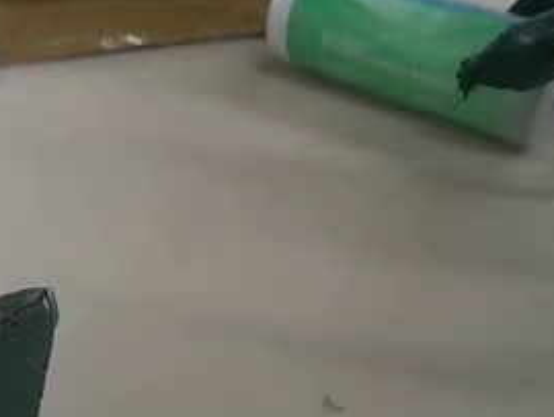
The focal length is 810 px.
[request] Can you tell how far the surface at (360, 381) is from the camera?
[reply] Roughly 11.7 inches from the viewpoint.
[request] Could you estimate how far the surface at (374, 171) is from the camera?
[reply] Maybe 15.8 inches.
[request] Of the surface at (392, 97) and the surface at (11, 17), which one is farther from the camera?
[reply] It's the surface at (11, 17).
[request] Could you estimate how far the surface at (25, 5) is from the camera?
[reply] The camera is 20.2 inches from the surface at (25, 5).
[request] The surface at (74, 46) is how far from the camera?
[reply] About 19.2 inches from the camera.
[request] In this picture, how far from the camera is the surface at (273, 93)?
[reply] Maybe 18.1 inches.
